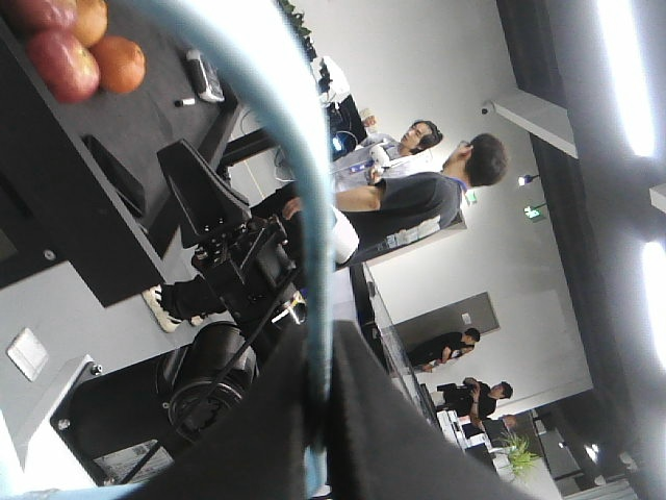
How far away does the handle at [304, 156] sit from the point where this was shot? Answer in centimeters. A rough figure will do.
7 centimeters.
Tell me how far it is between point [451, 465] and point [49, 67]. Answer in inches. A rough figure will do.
30 inches.
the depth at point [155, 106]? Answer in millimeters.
1158 millimeters.
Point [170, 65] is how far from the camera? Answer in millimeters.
1384 millimeters.
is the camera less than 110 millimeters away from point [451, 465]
Yep.
